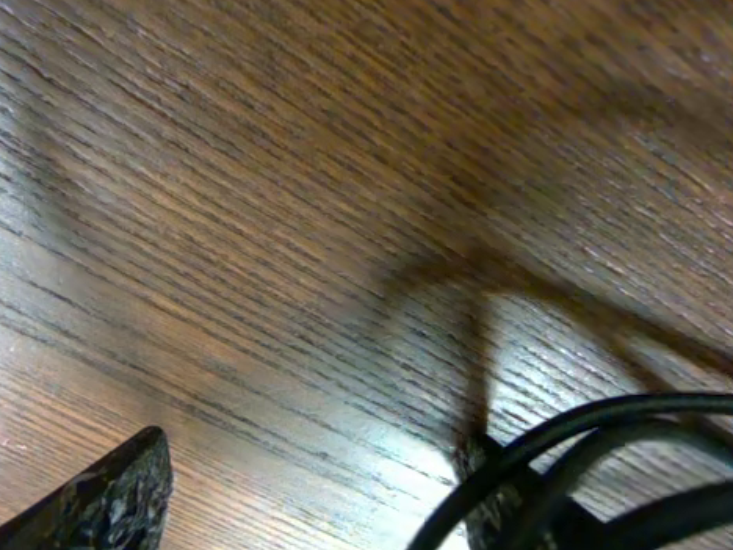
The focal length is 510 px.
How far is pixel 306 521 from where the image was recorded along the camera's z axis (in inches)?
4.03

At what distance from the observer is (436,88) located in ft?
0.202

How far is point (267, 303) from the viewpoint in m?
0.077

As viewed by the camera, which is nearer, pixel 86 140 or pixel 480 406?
pixel 86 140

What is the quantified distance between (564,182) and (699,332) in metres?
0.033

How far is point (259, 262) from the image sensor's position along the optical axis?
0.240ft

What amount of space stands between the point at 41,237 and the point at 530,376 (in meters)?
0.078

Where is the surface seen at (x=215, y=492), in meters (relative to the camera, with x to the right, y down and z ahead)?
(-0.030, 0.044, 0.099)

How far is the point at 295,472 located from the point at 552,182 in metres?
0.068

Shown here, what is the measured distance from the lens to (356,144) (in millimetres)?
65

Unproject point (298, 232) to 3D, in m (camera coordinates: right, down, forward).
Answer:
(-0.010, -0.006, 0.071)

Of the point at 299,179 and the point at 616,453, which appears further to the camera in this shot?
the point at 616,453

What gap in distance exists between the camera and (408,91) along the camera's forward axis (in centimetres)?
6.2

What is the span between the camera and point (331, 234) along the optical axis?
0.071m

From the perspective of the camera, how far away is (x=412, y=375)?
0.272 ft

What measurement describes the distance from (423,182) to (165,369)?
0.173ft

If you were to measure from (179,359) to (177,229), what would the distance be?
2.4cm

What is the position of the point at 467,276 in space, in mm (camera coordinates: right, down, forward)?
(14, 0, 74)

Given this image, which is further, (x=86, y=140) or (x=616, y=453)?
(x=616, y=453)

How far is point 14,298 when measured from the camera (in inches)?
3.04

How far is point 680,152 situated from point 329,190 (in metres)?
0.043
